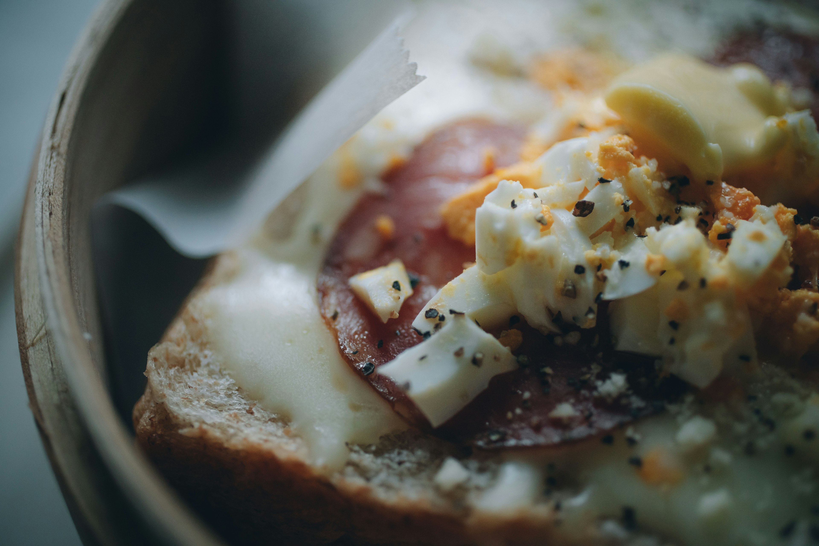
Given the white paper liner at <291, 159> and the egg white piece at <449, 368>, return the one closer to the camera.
The egg white piece.
